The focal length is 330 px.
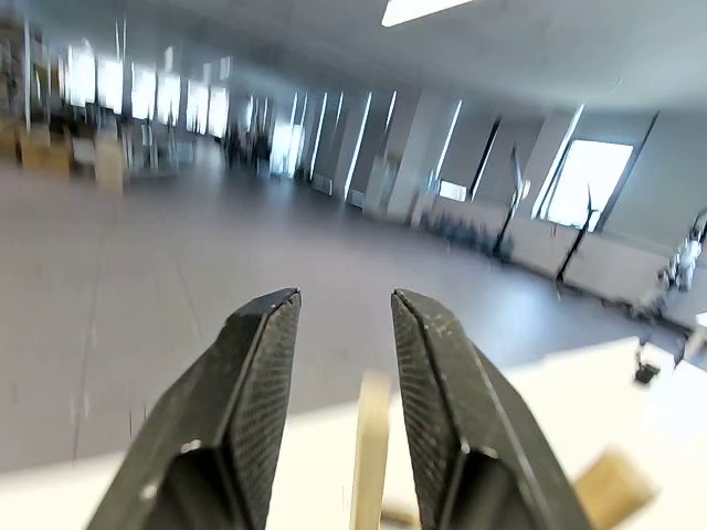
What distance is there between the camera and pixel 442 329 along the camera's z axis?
7.1 centimetres

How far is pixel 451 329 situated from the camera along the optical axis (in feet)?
0.234

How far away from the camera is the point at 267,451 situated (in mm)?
69

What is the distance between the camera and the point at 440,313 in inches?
3.10

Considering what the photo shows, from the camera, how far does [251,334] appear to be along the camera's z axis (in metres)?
0.070

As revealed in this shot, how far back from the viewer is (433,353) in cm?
6.4
